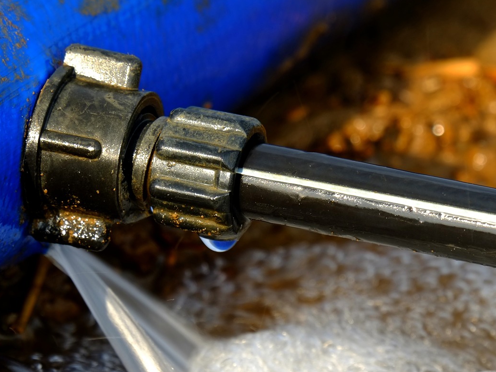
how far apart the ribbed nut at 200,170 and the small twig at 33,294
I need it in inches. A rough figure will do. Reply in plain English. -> They're about 3in apart.
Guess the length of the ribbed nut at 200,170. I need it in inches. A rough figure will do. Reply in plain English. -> Somewhere around 1in.
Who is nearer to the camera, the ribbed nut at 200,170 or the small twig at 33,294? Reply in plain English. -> Pretty sure it's the ribbed nut.
